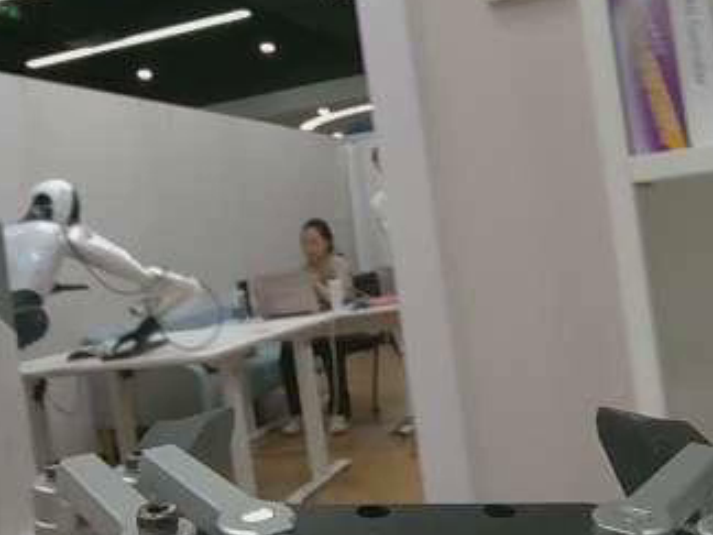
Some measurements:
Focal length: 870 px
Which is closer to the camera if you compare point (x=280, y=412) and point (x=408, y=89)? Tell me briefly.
Pretty sure it's point (x=408, y=89).

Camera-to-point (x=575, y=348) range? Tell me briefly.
Looks like 0.9 m.

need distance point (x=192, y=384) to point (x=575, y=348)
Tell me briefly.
Approximately 3.9 m.

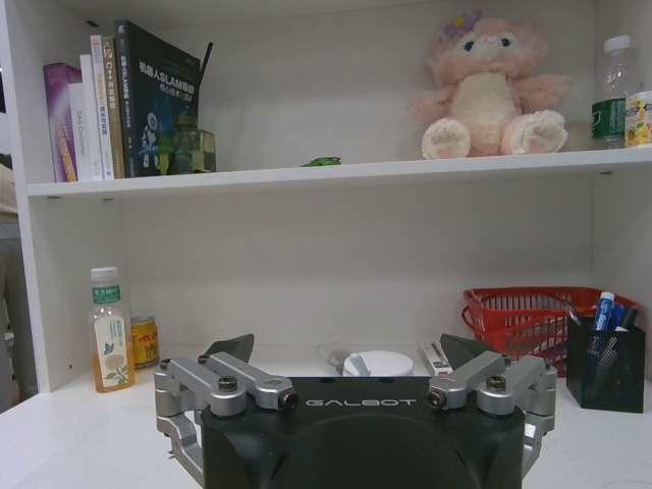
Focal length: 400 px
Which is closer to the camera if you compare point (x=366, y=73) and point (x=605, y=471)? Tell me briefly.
Pretty sure it's point (x=605, y=471).

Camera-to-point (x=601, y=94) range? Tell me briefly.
Looks like 0.6 m.

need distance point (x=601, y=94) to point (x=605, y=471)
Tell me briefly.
Approximately 0.5 m.

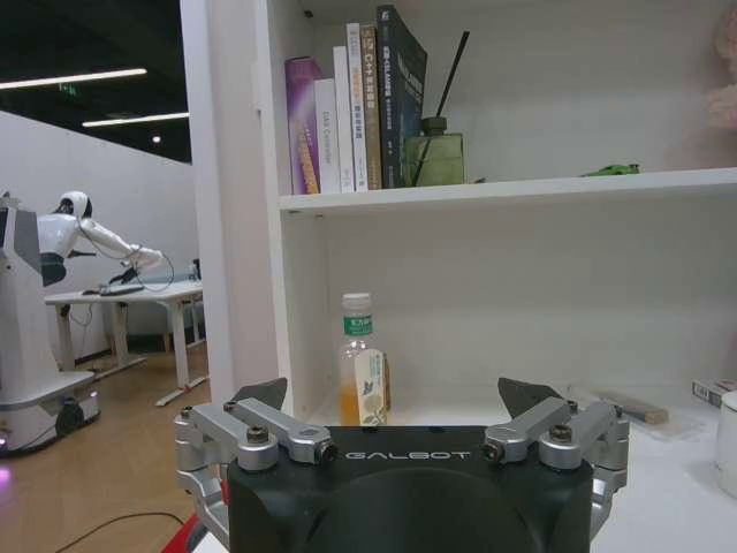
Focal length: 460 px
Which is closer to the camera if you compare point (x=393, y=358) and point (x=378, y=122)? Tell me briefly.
Pretty sure it's point (x=378, y=122).

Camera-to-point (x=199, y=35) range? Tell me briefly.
Looks like 0.9 m.

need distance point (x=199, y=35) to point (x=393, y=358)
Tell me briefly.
Approximately 0.7 m.

